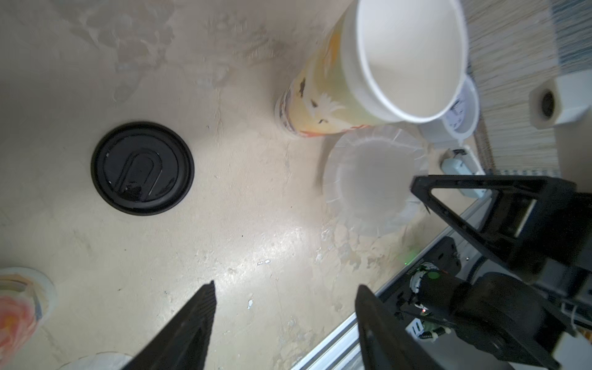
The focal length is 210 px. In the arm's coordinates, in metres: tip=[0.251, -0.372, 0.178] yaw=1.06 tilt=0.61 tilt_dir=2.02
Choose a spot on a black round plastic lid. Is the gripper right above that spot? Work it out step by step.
Black round plastic lid: at (142, 159)
Where the gripper would land: (236, 228)
Error right in the picture ~ -0.089 m
Error up in the picture ~ 0.071 m
Picture right, in the arm's axes = (cos(yaw), sin(yaw)) = (cos(1.06), sin(1.06)) = (0.489, 0.872)
Picture up, in the arm's axes = (-sin(yaw), cos(yaw)) = (-0.872, 0.489)
Move = error right * picture right + error up * picture up = -0.089 * (0.489, 0.872) + 0.071 * (-0.872, 0.489) = (-0.105, -0.043) m
Target = tip + move = (0.251, -0.372) + (-0.105, -0.043) = (0.146, -0.415) m
Length of the move = sqrt((-0.105)**2 + (-0.043)**2) = 0.113 m
Lined up (within 0.02 m)? 0.113 >= 0.02, so no
